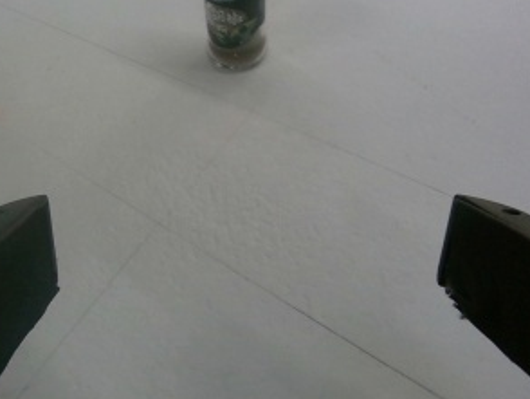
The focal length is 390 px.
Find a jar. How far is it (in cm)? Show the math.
Position in the image: (233, 15)
Endpoints: (206, 20), (264, 20)
Size in the image = 264 − 206 = 58 px
Physical size ≈ 3.5 cm
Depth = focal length × physical size ÷ size in the image = 390 × 3.5 ÷ 58 = 23.5 cm
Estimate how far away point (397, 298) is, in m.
0.175
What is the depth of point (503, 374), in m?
0.155
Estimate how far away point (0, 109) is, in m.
0.267
